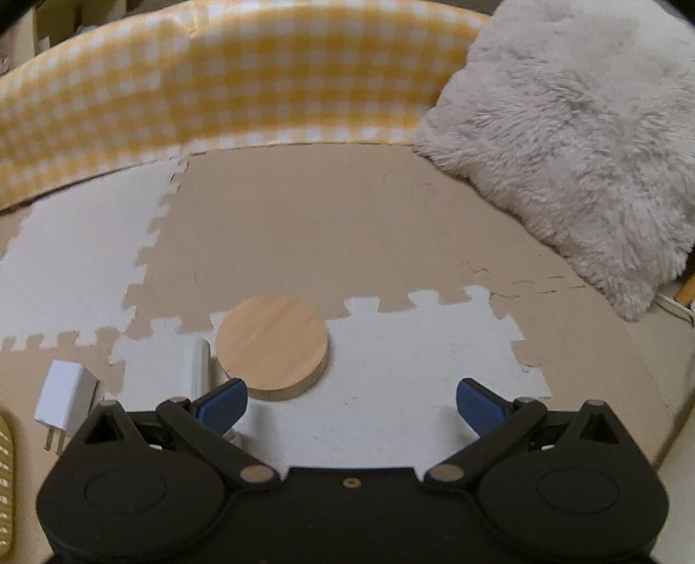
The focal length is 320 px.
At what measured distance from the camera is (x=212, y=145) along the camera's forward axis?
0.370 meters

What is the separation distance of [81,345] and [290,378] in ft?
0.573

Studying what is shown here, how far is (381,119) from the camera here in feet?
1.307

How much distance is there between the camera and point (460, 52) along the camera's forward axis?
1.005ft

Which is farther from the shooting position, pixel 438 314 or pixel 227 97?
pixel 227 97

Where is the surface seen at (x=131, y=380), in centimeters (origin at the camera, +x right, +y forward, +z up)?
(-14.5, 17.0, -5.2)

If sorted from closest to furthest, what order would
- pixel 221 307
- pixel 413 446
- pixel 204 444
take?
1. pixel 204 444
2. pixel 413 446
3. pixel 221 307

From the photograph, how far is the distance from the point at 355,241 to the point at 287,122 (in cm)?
23.2

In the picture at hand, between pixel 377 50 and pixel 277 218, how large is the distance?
24.3cm

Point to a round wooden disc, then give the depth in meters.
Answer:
(273, 345), 0.179 meters

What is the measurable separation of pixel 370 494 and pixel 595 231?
30.6 centimetres

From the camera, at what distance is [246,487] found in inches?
2.00

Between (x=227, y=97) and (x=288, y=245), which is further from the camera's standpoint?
(x=227, y=97)

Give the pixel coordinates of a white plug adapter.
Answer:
(65,399)

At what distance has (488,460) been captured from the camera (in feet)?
0.193

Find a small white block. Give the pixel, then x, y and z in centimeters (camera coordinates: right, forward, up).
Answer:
(196,363), at (-8.7, 16.0, -3.5)

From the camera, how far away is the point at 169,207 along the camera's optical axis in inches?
11.45

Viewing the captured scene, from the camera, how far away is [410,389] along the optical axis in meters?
0.187

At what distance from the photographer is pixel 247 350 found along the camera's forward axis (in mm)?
175

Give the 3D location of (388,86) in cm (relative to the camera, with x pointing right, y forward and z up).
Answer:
(4.4, 35.1, 27.8)
